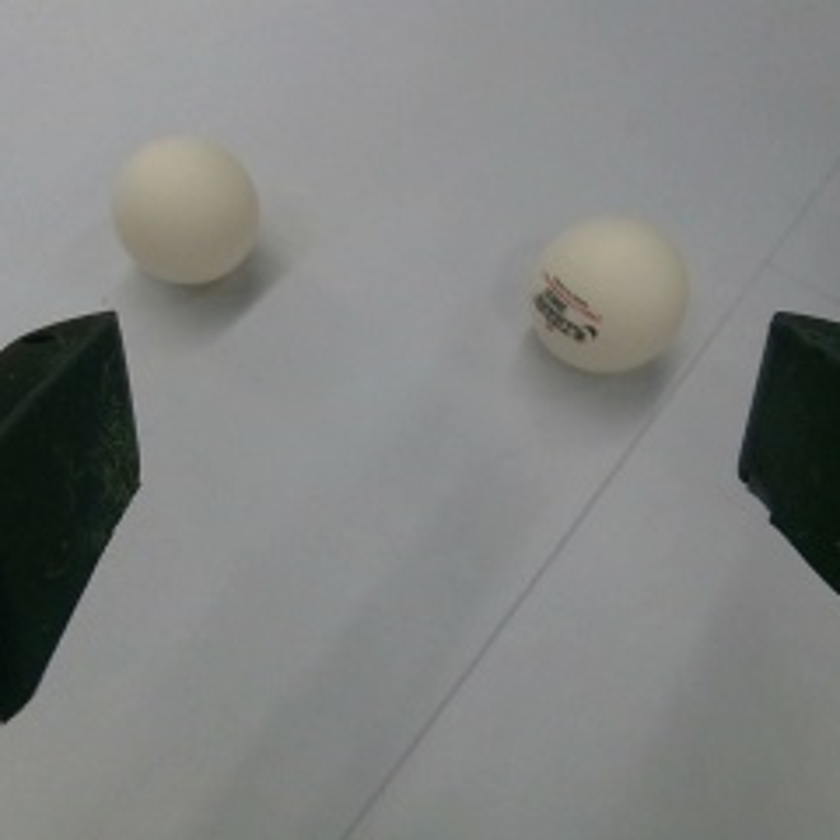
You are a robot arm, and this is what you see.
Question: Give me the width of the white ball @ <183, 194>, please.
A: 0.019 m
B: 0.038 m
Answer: B: 0.038 m

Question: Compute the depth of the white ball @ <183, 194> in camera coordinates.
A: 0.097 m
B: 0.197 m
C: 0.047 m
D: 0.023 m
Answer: B: 0.197 m

